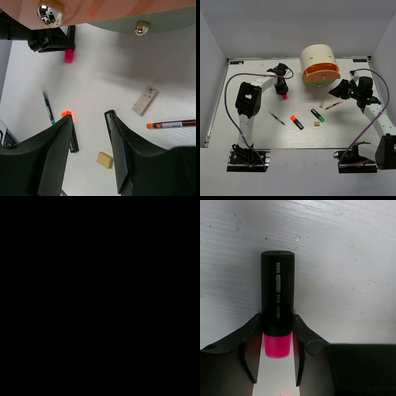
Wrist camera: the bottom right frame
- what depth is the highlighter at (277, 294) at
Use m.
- 0.121 m
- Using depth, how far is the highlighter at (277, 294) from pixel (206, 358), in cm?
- 8.2 cm
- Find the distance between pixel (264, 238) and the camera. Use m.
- 0.110 m
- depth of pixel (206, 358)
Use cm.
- 4.3 cm
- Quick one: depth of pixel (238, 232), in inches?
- 4.1 in
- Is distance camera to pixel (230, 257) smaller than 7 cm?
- No
